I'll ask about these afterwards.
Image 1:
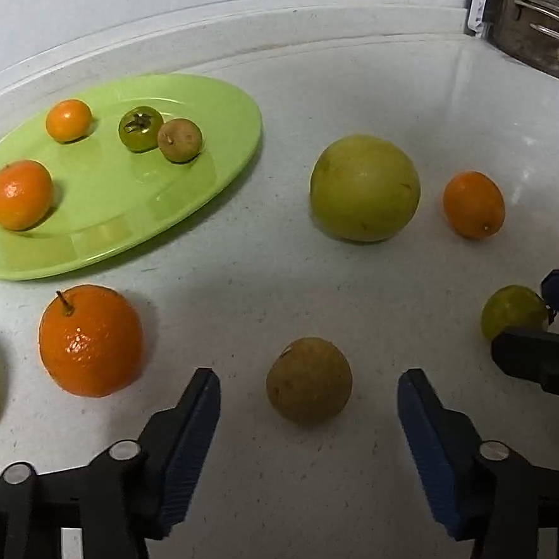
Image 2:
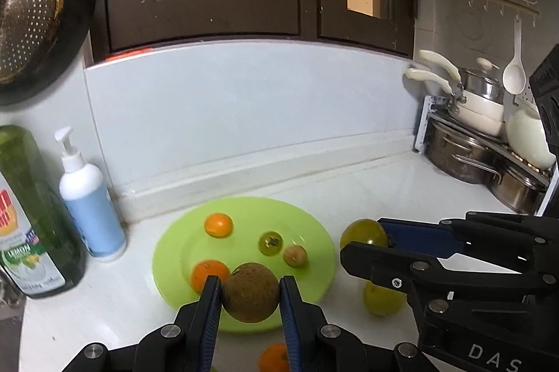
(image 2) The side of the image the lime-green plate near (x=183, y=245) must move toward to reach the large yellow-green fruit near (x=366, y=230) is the right.
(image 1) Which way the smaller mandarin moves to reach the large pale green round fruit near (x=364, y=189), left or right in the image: right.
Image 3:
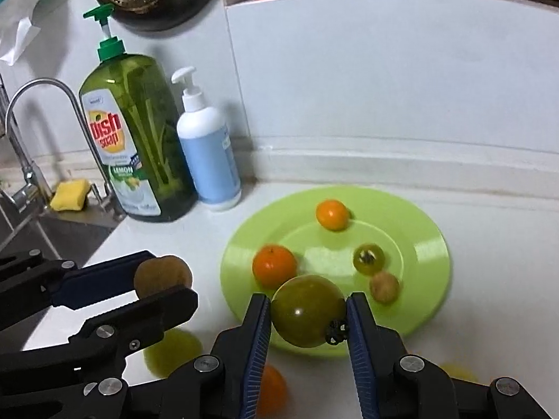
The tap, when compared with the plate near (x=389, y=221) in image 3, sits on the left.
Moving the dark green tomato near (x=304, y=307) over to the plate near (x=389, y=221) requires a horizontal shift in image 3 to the right.
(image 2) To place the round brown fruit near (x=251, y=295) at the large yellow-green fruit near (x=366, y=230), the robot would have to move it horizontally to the right in the image.
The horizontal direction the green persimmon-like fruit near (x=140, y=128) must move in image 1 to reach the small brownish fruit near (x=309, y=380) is right.
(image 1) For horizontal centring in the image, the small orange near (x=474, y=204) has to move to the left.
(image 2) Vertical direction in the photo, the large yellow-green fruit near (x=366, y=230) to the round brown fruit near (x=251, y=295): down.
